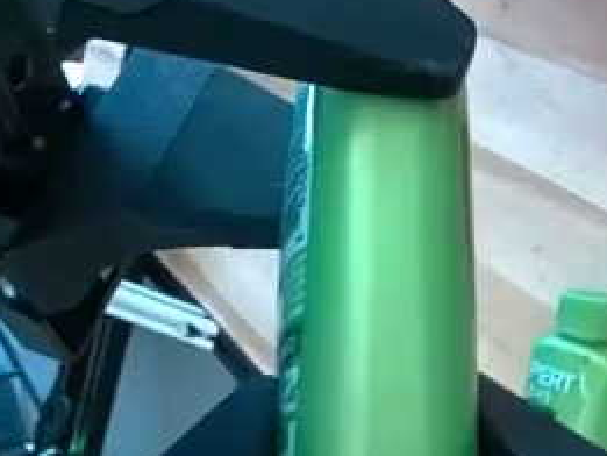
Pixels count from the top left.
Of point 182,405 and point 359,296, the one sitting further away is point 182,405.
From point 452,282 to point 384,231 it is 0.010 m.
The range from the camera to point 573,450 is 0.078 m.
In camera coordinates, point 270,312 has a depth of 0.475 m.
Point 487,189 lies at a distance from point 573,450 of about 0.278 m.
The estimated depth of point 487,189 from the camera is 0.347 m.
